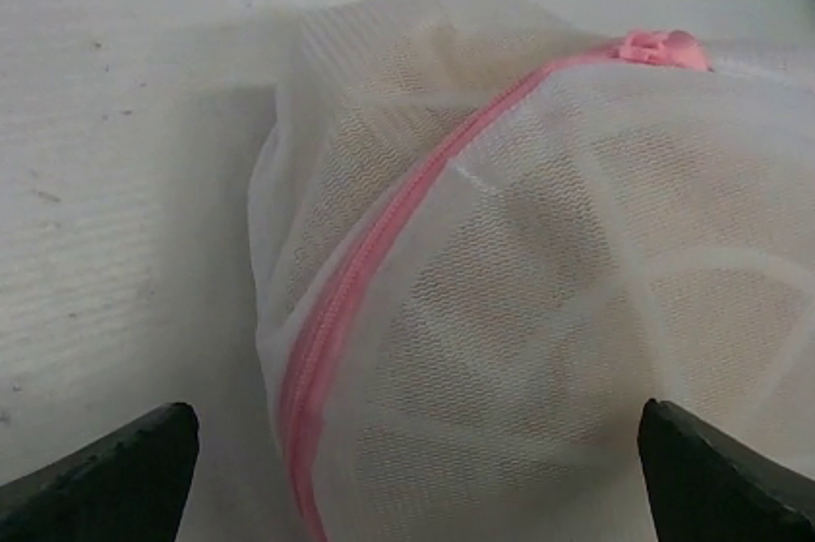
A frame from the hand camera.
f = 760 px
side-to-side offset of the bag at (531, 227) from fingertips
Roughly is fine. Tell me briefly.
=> That's 2 centimeters to the right.
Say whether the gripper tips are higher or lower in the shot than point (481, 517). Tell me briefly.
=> The gripper tips are higher in the shot.
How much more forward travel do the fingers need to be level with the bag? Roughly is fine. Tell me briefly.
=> 2 centimeters forward.
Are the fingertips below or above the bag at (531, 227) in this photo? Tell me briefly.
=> In the photo, the fingertips are below the bag at (531, 227).
